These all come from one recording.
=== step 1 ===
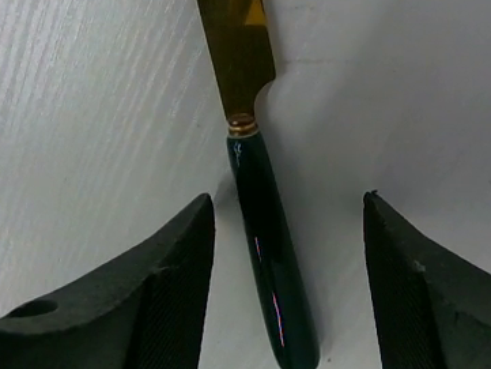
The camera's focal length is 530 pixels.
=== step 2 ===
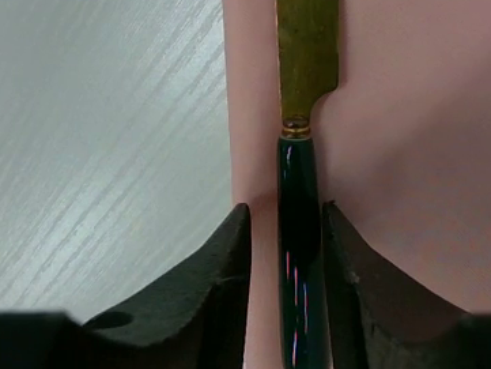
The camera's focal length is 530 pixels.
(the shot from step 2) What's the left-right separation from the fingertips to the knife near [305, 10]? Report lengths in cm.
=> right by 0.5 centimetres
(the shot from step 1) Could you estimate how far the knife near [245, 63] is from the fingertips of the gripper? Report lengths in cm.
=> ~4.2 centimetres
